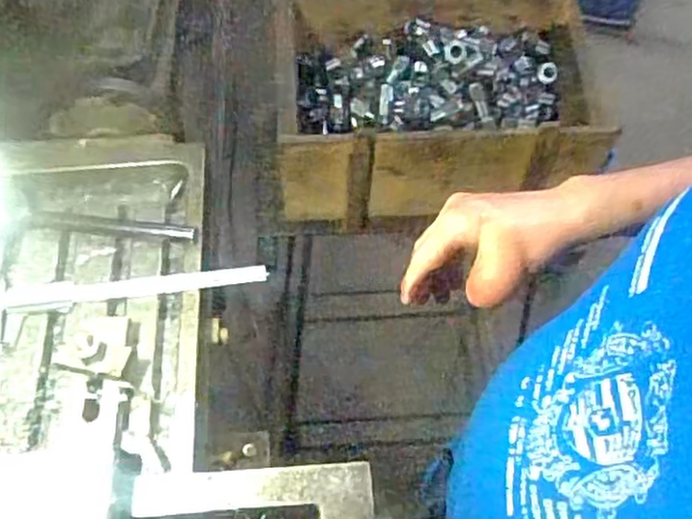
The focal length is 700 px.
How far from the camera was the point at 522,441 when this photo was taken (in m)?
0.352

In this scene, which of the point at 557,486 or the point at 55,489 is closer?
the point at 557,486

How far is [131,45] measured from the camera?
40.84 inches

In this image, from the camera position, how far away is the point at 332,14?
2.826ft

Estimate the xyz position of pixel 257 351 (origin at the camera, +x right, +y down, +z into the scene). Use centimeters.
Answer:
(-10.0, 10.6, 80.2)

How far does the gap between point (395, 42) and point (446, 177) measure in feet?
0.604

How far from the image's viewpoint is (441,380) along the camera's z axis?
31.37 inches

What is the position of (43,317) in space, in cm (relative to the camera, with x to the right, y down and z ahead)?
(-25.0, 4.9, 59.0)

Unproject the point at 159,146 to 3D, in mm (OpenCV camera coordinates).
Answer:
(-180, -109, 694)

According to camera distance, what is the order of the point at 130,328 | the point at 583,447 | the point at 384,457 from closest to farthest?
the point at 583,447 → the point at 130,328 → the point at 384,457

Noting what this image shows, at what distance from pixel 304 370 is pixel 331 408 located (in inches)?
2.14

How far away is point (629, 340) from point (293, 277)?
1.836 ft

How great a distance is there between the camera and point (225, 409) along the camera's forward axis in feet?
2.538

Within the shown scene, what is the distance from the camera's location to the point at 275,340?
805mm

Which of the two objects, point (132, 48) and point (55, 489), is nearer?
point (55, 489)

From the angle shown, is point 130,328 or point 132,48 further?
point 132,48

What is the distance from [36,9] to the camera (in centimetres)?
104.3

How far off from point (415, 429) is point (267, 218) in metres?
0.290

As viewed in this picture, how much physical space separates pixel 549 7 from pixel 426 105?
0.206m

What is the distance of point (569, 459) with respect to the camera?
1.028 ft

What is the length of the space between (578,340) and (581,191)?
15.2cm

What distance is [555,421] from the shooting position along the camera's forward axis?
12.84 inches

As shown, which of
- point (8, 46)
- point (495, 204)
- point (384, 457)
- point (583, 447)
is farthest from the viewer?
point (8, 46)
